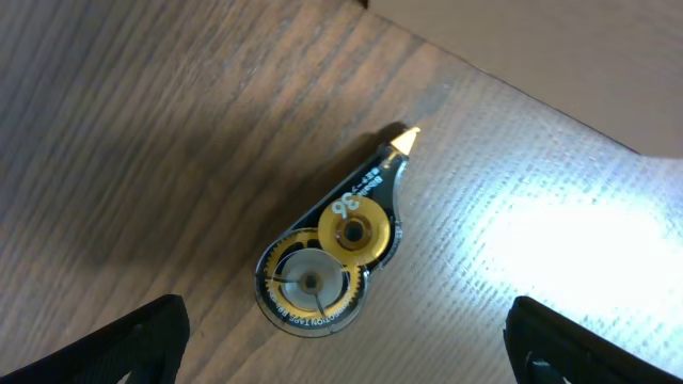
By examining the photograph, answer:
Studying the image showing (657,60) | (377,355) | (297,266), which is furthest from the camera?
(377,355)

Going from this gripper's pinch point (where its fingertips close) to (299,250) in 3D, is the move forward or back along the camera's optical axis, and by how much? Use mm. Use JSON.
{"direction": "forward", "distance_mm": 43}

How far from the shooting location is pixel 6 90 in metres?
0.148

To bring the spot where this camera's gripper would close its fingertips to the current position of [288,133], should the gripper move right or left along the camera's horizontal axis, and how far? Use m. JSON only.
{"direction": "left", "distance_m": 0.023}

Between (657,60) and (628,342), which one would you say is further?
(628,342)

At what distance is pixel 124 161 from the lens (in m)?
0.151

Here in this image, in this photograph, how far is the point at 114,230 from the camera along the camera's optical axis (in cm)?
15.5

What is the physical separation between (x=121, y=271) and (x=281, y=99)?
0.107 metres

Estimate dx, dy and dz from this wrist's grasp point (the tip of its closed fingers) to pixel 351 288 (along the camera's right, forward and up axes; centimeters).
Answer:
(0.4, 4.7, -0.6)

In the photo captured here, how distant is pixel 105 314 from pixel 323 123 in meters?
0.135

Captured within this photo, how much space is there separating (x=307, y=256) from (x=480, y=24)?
4.05 inches

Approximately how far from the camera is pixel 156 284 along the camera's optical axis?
0.157 meters

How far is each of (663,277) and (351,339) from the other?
0.142 meters

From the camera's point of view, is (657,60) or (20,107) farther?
(20,107)

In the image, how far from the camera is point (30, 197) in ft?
0.505

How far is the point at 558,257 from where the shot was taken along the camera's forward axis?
0.152 meters

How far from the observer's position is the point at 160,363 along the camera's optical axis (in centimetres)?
8.4

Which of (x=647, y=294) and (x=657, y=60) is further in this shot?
(x=647, y=294)

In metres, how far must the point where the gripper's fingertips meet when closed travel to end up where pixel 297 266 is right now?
0.048

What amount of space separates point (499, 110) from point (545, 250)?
6.5 centimetres

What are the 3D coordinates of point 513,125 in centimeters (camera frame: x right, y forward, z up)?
(7.2, 14.6, 2.9)

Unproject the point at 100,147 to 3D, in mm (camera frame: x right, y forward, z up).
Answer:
(-107, 150, 20)

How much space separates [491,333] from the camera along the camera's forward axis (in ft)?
0.516

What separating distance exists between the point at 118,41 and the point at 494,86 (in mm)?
159

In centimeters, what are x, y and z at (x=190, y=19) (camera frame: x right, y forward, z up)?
(-6.4, 14.3, 7.2)

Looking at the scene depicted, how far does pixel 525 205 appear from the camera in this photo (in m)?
0.150

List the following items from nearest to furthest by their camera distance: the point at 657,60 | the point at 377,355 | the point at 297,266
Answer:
the point at 657,60 < the point at 297,266 < the point at 377,355
